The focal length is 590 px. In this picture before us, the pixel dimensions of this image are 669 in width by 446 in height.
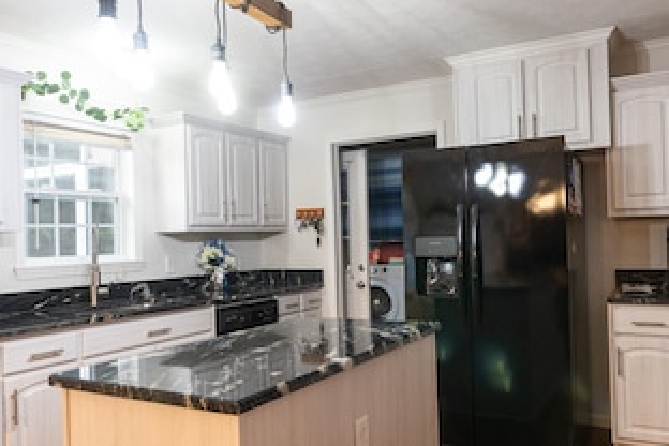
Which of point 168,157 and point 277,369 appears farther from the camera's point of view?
point 168,157

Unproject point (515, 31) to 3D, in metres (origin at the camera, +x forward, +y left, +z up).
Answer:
(3.35, -1.05, 1.10)

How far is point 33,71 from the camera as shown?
3553mm

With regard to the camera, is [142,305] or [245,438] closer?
[245,438]

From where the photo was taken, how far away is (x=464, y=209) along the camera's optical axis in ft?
11.2

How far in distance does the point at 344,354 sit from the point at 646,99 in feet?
8.69

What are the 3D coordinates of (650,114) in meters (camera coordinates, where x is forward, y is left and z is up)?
(3.34, -1.85, 0.63)

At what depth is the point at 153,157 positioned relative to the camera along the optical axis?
169 inches

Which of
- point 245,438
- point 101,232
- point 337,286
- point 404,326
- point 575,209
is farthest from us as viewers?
point 337,286

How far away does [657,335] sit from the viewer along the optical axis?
3071 mm

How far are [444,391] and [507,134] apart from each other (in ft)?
5.31

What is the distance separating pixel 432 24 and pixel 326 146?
179 cm

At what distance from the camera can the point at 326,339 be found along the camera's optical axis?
2.01m

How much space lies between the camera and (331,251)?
4.87 metres

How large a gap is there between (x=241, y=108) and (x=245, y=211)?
955mm

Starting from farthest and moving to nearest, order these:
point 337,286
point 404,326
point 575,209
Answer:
point 337,286, point 575,209, point 404,326

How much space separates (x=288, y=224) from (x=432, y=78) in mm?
1727

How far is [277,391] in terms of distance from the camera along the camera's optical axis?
1430 millimetres

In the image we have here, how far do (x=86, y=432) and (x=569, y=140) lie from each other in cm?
298

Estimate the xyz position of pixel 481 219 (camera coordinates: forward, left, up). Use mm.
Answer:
(3341, -854, 16)

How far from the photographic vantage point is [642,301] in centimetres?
309

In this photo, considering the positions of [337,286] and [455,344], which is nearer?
[455,344]

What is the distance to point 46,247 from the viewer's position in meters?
3.71
